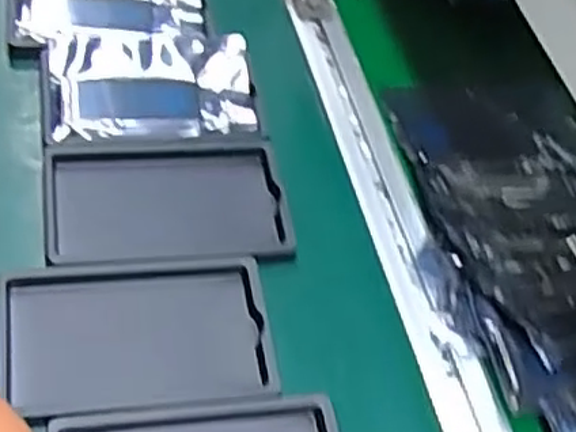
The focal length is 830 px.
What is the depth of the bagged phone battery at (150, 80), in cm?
60.9
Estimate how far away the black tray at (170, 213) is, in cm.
55.0
